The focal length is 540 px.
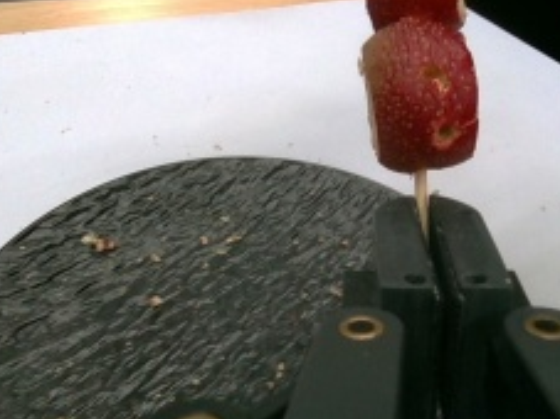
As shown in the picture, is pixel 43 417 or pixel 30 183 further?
pixel 30 183

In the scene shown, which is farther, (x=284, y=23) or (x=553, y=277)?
(x=284, y=23)

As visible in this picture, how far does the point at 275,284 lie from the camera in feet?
0.749

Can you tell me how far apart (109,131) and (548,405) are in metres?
0.292

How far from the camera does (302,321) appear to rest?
21.6 cm

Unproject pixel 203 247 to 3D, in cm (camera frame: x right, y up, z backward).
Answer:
(-3.2, -1.6, -23.8)

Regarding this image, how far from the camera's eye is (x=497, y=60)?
0.455 meters

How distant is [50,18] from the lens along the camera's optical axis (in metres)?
0.437

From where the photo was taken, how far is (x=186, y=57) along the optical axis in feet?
1.260

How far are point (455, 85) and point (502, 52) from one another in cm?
44.8

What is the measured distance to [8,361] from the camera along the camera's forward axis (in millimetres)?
186

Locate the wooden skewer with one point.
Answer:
(418, 188)

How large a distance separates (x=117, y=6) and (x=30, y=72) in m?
0.152

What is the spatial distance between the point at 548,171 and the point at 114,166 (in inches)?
10.42

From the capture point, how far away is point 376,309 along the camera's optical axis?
7.4 cm

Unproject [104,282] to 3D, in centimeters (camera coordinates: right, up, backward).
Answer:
(-6.6, -2.8, -21.8)

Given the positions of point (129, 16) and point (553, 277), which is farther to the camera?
point (129, 16)

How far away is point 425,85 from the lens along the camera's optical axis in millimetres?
79
